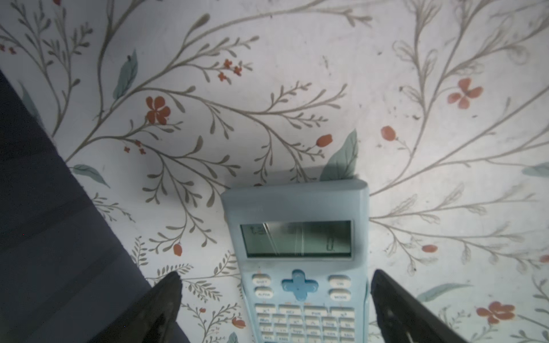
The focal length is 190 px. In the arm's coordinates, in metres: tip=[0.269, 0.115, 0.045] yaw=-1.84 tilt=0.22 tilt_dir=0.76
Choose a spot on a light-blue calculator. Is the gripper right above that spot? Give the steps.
Light-blue calculator: pixel (300, 267)
Spot straight below the gripper: (279, 253)
Error right in the picture ~ 0.012 m
Error up in the picture ~ -0.007 m
Picture right, in the arm's axes = (cos(yaw), sin(yaw)) = (cos(-1.84), sin(-1.84)) = (-0.266, -0.964)
Picture up, in the arm's axes = (-sin(yaw), cos(yaw)) = (0.964, -0.266)
Move = error right * picture right + error up * picture up = 0.012 * (-0.266, -0.964) + (-0.007) * (0.964, -0.266) = (-0.010, -0.010) m
New position = tip + move = (0.269, 0.115) + (-0.010, -0.010) = (0.259, 0.105) m
Distance to move = sqrt((-0.010)**2 + (-0.010)**2) = 0.014 m
Lined up (within 0.02 m)? 0.014 < 0.02, so yes
